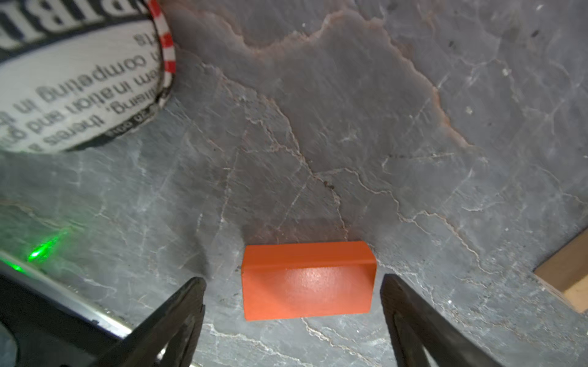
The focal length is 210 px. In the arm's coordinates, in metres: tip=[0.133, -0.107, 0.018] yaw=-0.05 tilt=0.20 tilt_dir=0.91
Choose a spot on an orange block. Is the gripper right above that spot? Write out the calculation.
Orange block: pixel (301, 279)
Going straight down, the gripper lands at: (293, 291)
Offset right in the image ≈ 0.003 m
Offset up in the image ≈ 0.008 m
Image right, in the arm's axes = (cos(yaw), sin(yaw)) = (cos(-0.05), sin(-0.05)) = (0.999, -0.050)
Image up, in the arm's axes = (-sin(yaw), cos(yaw)) = (0.050, 0.999)
Move = offset right * image right + offset up * image up = 0.003 * (0.999, -0.050) + 0.008 * (0.050, 0.999) = (0.003, 0.008) m
Goal = tip + move = (0.133, -0.107) + (0.003, 0.008) = (0.136, -0.099) m
Distance to move = sqrt(0.003^2 + 0.008^2) = 0.009 m
Lined up (within 0.02 m)? 0.009 < 0.02, so yes
